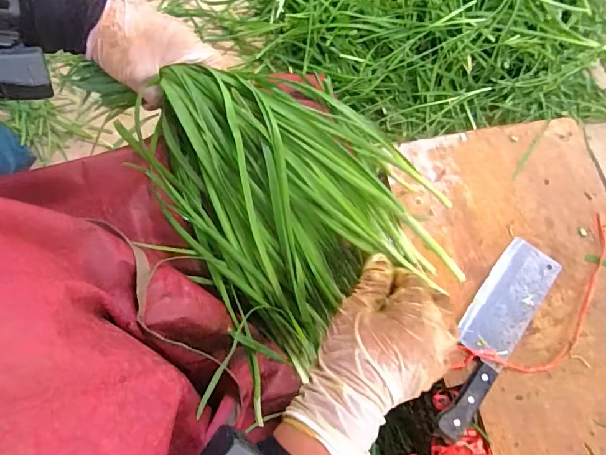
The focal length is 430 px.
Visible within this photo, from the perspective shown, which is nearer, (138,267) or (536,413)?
(138,267)

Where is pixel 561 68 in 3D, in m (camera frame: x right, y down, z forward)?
(0.550, -0.337, 0.951)

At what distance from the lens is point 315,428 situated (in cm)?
27.4

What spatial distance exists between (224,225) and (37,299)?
16.7cm

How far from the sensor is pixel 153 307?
321 millimetres

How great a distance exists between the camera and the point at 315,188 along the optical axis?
356mm

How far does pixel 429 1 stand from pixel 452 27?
7.1 cm

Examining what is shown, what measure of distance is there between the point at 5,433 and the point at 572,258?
0.640m

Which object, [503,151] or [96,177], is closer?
[96,177]

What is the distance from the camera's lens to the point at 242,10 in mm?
1045

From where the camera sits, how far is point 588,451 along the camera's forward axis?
1.690 feet

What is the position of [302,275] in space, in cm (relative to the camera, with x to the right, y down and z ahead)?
(-0.2, 4.1, 36.3)

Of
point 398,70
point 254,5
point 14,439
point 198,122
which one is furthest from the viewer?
point 254,5

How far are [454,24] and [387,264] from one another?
77.1 cm

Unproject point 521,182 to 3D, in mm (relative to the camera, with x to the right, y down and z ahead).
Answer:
(307, -62, 623)

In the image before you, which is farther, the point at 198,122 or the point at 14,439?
the point at 198,122

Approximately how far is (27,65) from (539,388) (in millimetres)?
627

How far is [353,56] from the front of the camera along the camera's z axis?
92.9 centimetres

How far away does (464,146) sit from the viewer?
2.094 ft

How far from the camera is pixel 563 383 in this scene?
53.8 cm

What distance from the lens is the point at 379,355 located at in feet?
0.962

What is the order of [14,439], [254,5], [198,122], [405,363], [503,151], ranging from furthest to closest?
[254,5], [503,151], [198,122], [405,363], [14,439]

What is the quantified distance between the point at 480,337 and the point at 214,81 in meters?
0.433
